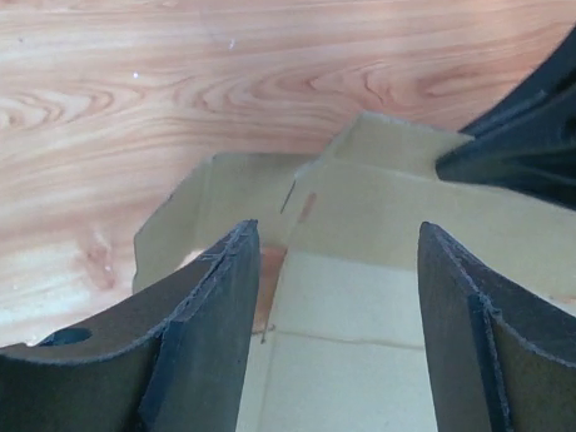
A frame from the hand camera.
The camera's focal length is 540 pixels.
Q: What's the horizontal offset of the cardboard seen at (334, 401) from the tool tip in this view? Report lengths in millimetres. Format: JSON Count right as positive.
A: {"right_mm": -3}
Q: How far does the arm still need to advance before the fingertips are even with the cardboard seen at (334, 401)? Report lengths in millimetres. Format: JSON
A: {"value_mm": 15}
